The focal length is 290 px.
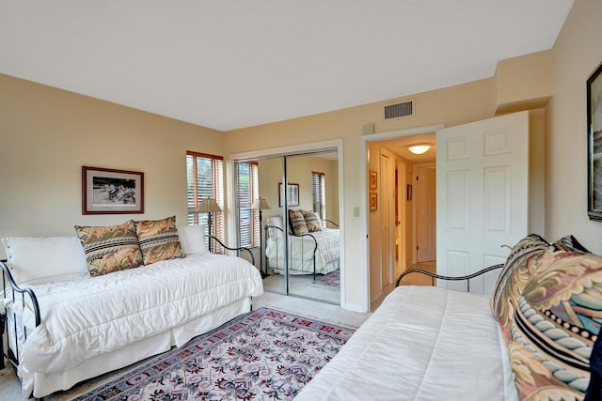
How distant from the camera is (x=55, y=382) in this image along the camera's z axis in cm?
196

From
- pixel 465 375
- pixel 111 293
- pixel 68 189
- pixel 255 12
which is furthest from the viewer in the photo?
pixel 68 189

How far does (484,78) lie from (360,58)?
134cm

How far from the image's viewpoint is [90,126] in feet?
10.3

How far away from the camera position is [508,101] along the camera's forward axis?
2414 mm

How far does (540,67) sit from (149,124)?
13.5 ft

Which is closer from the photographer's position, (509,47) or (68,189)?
(509,47)

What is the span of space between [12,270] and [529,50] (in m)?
4.51

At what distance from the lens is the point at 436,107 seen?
9.98ft

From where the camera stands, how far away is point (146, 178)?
12.1 ft

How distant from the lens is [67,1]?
168 centimetres

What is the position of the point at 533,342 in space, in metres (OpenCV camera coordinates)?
(0.71, 0.43, 0.88)

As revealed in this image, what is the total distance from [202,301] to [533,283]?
262cm

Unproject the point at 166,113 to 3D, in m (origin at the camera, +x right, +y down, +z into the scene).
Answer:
(-1.75, -1.14, 3.76)

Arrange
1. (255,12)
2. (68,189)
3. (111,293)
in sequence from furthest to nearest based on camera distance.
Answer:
(68,189)
(111,293)
(255,12)

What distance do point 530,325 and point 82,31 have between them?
2908 millimetres

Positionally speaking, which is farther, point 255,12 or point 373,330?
point 255,12

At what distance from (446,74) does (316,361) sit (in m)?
2.83

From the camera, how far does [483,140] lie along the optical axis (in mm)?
2564

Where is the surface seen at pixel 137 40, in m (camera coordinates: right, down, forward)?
(-1.18, -1.15, 2.08)

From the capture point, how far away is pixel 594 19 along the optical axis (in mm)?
1430

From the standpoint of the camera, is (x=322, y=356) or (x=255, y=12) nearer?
(x=255, y=12)

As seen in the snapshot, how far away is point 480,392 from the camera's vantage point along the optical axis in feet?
3.04
